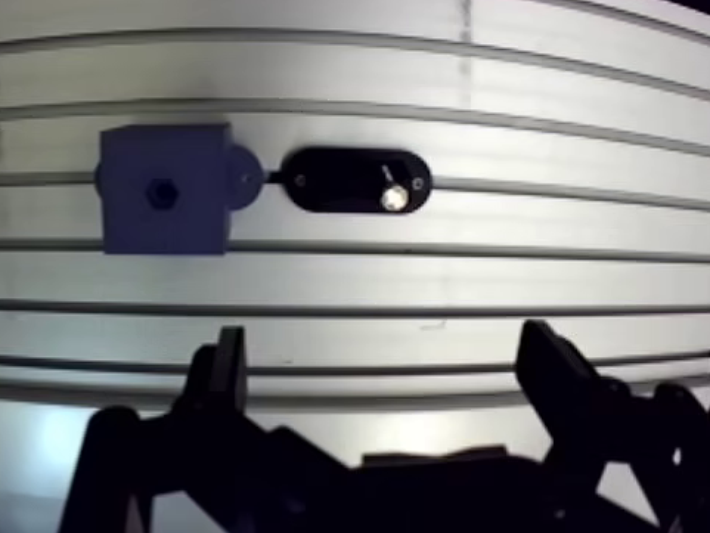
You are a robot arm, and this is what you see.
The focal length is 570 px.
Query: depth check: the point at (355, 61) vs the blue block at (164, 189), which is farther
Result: point at (355, 61)
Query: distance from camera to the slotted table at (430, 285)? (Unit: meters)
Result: 0.433
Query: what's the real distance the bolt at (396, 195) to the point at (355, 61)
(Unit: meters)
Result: 0.103
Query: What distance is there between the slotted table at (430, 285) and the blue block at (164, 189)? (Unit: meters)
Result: 0.212
